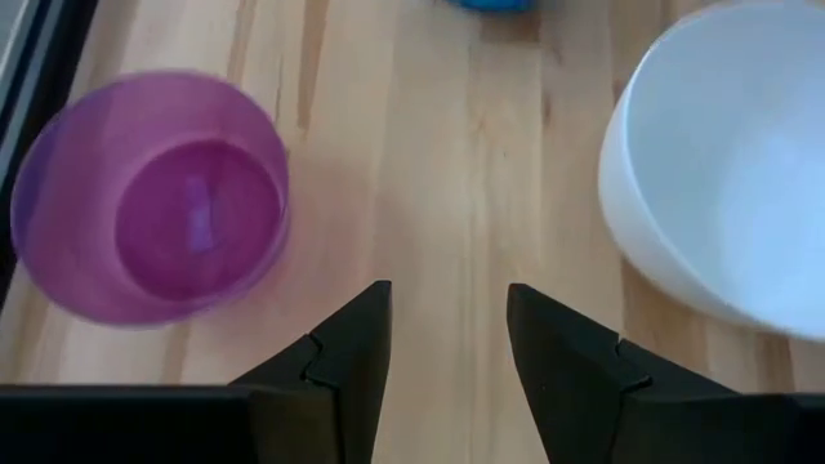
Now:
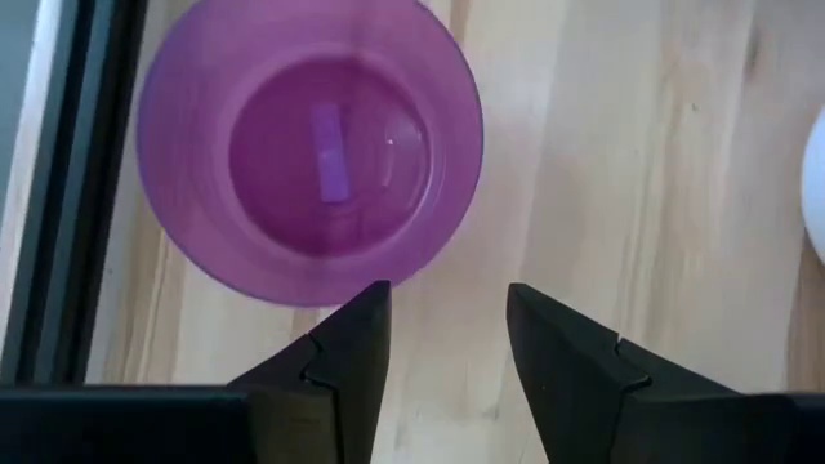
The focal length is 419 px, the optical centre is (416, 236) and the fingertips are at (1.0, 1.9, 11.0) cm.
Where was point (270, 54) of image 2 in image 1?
[153, 143]
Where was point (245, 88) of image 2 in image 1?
[133, 168]
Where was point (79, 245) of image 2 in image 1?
out of view
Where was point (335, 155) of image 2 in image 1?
[203, 214]
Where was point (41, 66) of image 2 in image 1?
out of view
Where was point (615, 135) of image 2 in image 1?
[440, 180]
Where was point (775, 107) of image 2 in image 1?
[570, 148]
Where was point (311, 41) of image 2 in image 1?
[187, 130]
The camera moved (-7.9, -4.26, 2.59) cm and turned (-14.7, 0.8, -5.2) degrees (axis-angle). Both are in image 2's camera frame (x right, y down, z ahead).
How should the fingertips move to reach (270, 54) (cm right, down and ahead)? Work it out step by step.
In image 1: (153, 143)
Lens distortion: small
Corrected for the turn = (153, 143) rotated by (14.7, -0.8, 5.2) degrees = (132, -9)
Shift in x = 132 − 270 = -138 px
Pixels from centre = 132 − 416 = -284 px
Depth = (focal length × move right − pixels from centre × move ahead) ÷ shift = (419 × (-7.9) − (-284) × 2.59) ÷ (-138) = (-3310.1 − (-735.56)) ÷ (-138) = -2574.54 ÷ (-138) = 18.7 cm
Right of the camera = (x − centre x) × depth ÷ focal length = (270 − 416) × 18.7 ÷ 419 = -6.5 cm
Down from the camera = (y − centre y) × depth ÷ focal length = (54 − 236) × 18.7 ÷ 419 = -8.1 cm
From the fingertips = (right, down, depth) − fingertips = (-6.5, -8.1, 18.7) − (1.0, 1.9, 11.0) = (-7.5, -10.0, 7.7) cm
Between the fingers? no
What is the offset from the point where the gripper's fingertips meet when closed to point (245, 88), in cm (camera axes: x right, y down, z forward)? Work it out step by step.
In image 1: (133, 168)
Lens distortion: small
Corrected for the turn = (133, 168) rotated by (14.7, -0.8, 5.2) degrees = (112, 20)
Shift in x = 112 − 245 = -133 px
Pixels from centre = 112 − 416 = -304 px
Depth = (focal length × move right − pixels from centre × move ahead) ÷ shift = (419 × (-7.9) − (-304) × 2.59) ÷ (-133) = (-3310.1 − (-787.36)) ÷ (-133) = -2522.74 ÷ (-133) = 19.0 cm
Right of the camera = (x − centre x) × depth ÷ focal length = (245 − 416) × 19.0 ÷ 419 = -7.8 cm
Down from the camera = (y − centre y) × depth ÷ focal length = (88 − 236) × 19.0 ÷ 419 = -6.7 cm
From the fingertips = (right, down, depth) − fingertips = (-7.8, -6.7, 19.0) − (1.0, 1.9, 11.0) = (-8.8, -8.6, 8.0) cm
Between the fingers? no
